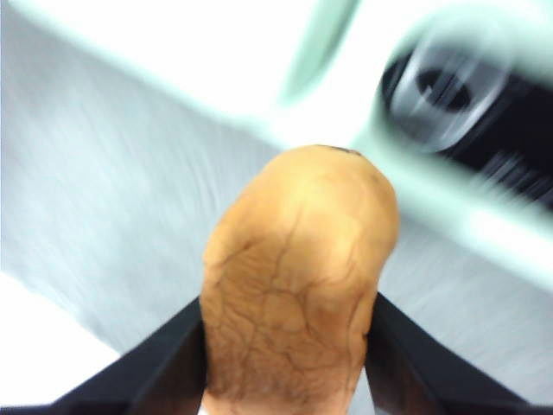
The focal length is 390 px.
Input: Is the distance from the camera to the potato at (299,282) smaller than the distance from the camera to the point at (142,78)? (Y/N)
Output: Y.
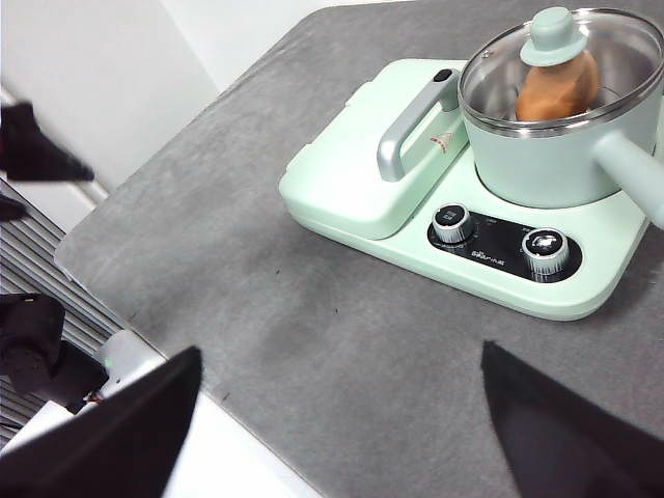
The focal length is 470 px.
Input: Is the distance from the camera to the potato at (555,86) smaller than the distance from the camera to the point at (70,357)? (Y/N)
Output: Y.
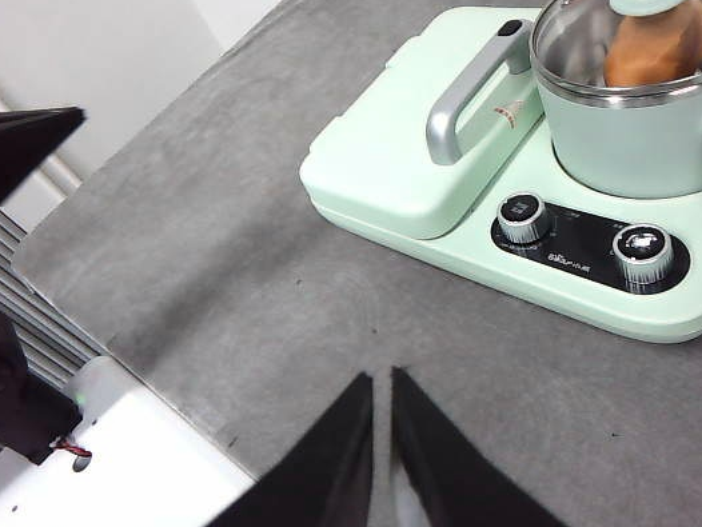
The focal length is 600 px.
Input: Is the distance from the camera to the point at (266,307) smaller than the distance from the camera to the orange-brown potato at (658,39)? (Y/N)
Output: N.
